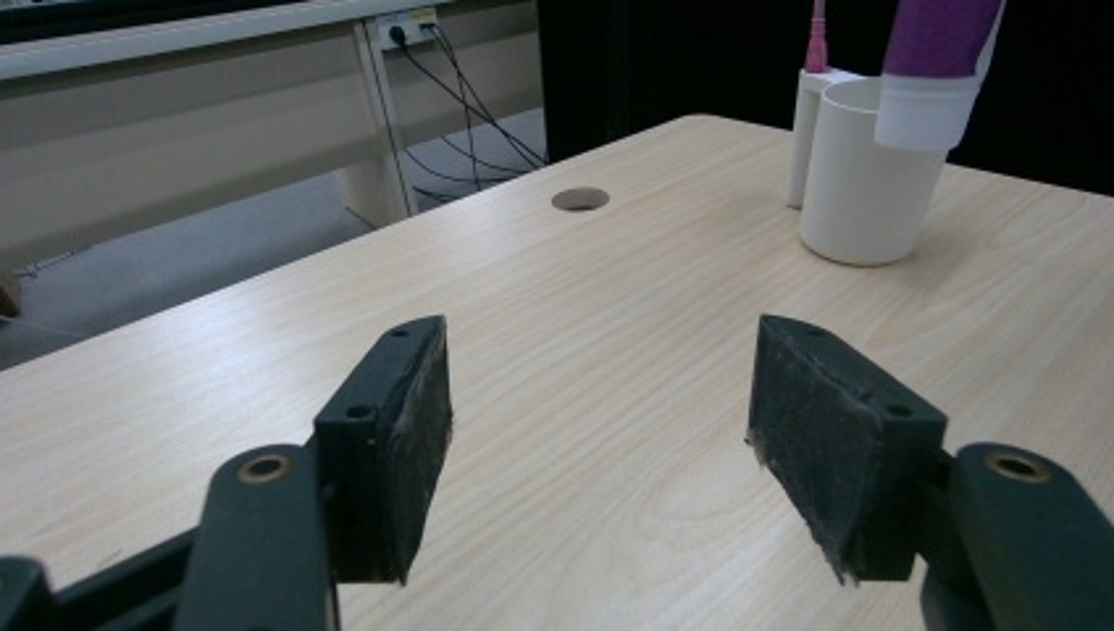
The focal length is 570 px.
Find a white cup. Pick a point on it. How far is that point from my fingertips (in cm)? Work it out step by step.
Where the fingertips would meet: at (605, 353), depth ≈ 11.4 cm
White cup: at (870, 180), depth ≈ 32.5 cm
Ahead = object depth - fingertip depth = 32.5 - 11.4 = 21.1 cm
Right of the fingertips ≈ 17.0 cm
Down from the fingertips ≈ -8.5 cm
Total distance = √(ahead² + right² + down²) = √(21.1² + 17.0² + (-8.5)²) = 28.4 cm
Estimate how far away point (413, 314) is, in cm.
36.0
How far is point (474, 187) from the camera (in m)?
2.110
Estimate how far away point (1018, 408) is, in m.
0.255
